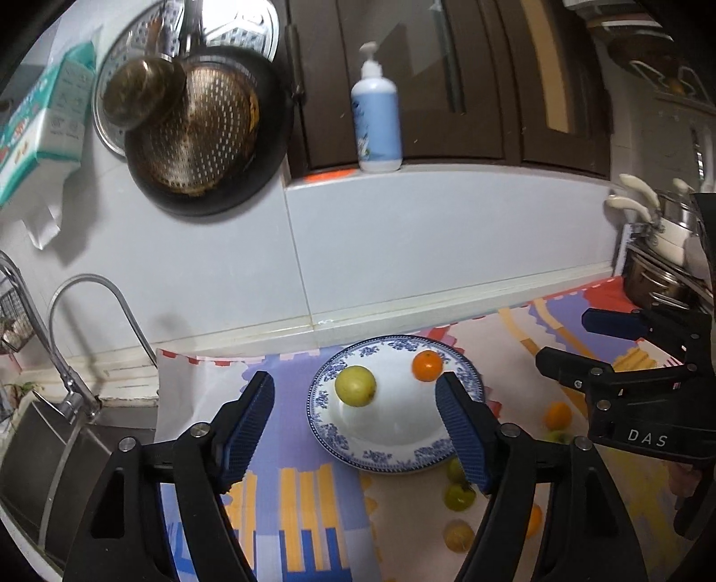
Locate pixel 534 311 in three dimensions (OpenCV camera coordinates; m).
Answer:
(0.327, 0.014, 0.425)

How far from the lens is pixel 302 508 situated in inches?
8.34

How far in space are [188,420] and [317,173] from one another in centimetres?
40.1

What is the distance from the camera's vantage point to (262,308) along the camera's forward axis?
0.39m

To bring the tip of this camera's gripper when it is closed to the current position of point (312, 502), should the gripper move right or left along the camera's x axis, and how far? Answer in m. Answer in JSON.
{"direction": "left", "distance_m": 0.041}

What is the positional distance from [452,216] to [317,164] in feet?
0.68

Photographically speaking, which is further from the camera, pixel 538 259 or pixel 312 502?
pixel 538 259

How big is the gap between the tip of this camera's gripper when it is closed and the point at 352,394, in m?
0.18

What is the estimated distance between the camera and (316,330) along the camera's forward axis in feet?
1.32

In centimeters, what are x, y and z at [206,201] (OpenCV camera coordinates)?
(-17.3, -12.1, 27.3)

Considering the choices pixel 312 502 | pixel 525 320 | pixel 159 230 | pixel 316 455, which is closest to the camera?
pixel 312 502

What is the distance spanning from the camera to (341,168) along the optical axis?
1.183ft

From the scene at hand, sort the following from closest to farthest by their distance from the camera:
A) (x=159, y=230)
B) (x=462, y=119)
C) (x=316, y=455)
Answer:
(x=316, y=455)
(x=159, y=230)
(x=462, y=119)

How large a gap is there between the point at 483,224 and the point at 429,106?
0.21m

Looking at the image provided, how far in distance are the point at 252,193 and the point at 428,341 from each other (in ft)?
1.03

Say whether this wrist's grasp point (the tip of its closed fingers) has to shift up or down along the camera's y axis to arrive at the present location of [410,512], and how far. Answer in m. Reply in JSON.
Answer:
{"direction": "down", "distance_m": 0.159}

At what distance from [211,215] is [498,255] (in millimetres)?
431

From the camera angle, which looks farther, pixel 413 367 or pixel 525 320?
pixel 525 320

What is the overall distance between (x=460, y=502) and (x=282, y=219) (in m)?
0.37

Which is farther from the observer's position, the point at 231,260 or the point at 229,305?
the point at 229,305

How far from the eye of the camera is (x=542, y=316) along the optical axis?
16.36 inches

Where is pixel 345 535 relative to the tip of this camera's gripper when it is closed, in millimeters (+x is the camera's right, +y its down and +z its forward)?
(-8, 175, 55)

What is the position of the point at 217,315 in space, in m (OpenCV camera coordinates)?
(-0.208, 0.017, 0.381)

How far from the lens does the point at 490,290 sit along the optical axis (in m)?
0.43

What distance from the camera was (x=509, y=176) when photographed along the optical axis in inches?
13.18

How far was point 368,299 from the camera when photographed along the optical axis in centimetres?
40.6

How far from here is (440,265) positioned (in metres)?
0.40
